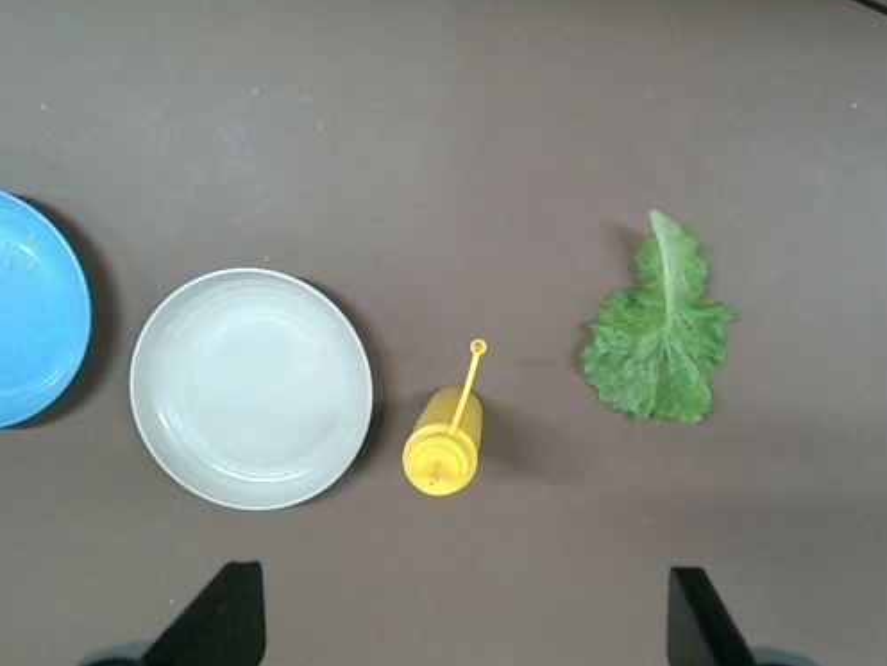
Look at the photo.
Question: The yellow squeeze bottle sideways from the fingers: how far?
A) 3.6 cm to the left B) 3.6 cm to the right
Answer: A)

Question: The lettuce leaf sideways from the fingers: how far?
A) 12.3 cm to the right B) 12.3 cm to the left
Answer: A)

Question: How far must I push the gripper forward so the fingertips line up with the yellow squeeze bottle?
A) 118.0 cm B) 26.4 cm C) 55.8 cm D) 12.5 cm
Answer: B)

